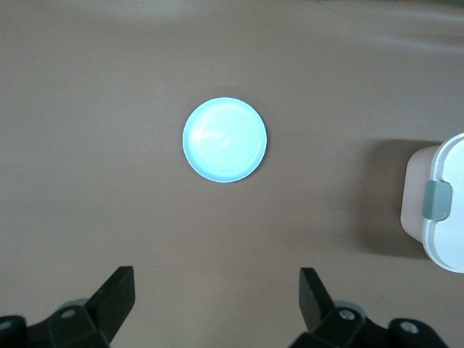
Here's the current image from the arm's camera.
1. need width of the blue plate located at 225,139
0.185 m
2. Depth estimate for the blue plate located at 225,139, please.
0.631 m
